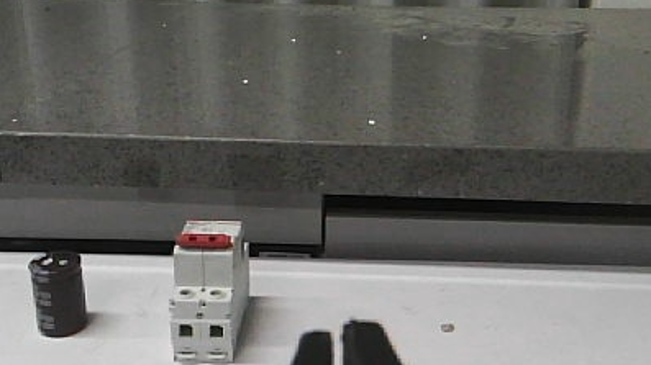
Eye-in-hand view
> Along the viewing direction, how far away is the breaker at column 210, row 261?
46.7 cm
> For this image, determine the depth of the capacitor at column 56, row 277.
48.3 cm
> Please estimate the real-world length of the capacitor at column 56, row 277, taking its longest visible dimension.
5.2 cm
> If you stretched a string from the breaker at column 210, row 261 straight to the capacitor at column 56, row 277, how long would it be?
9.6 cm
